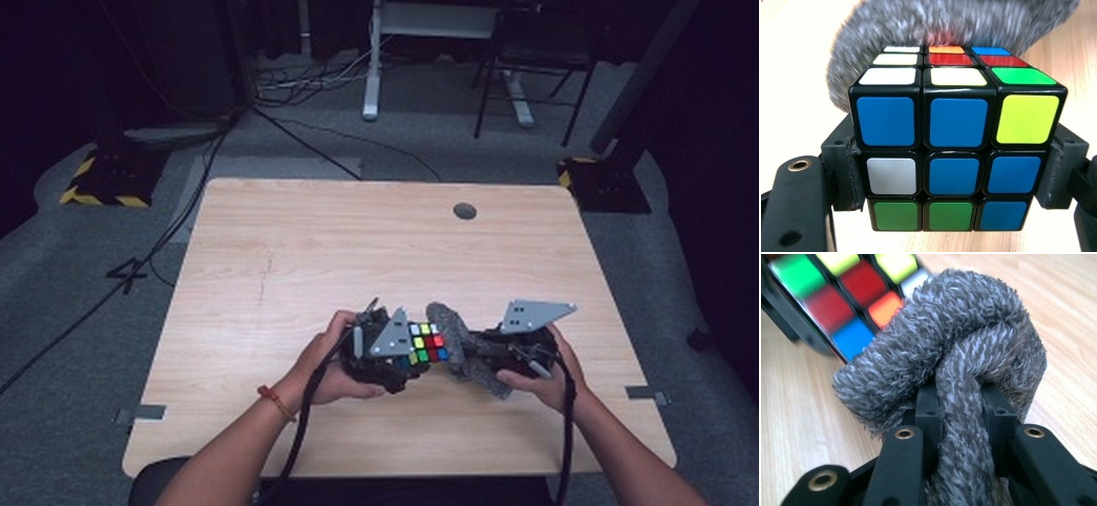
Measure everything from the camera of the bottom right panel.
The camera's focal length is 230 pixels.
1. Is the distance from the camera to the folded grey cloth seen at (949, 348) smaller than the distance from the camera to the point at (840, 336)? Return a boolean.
true
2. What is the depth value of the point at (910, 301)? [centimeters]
Maybe 8.8 centimeters.
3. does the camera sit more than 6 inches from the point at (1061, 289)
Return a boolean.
true
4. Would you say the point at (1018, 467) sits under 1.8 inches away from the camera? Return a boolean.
false
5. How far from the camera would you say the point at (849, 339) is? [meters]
The point at (849, 339) sits about 0.118 meters away.
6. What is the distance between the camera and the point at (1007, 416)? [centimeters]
Looks like 7.3 centimeters.
